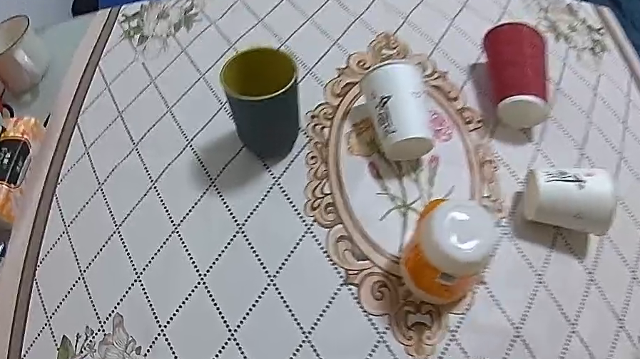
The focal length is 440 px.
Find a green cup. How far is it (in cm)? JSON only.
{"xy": [260, 100], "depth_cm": 37.8}
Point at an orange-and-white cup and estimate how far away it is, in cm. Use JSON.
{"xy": [447, 252], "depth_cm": 32.0}
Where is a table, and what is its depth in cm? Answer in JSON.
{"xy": [201, 323], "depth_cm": 40.9}
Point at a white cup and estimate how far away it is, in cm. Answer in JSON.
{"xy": [396, 111], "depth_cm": 41.6}
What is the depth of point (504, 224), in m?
0.417
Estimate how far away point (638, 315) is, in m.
0.356
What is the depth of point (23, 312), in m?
0.431
